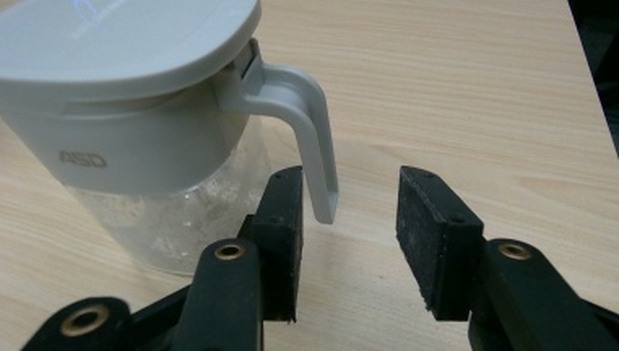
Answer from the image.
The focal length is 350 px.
nearer to lens (the point at [268, 143] / the pitcher at pixel [125, 124]) = The pitcher at pixel [125, 124].
the point at [5, 231] observed depth = 20.9 cm.
camera range to the point at [397, 174] = 21.2 cm.
depth excess of the point at [328, 108] over the point at [182, 176] = 13.5 cm.
camera range to the point at [517, 78] = 26.7 cm.
estimated depth of the point at [496, 85] = 26.4 cm.
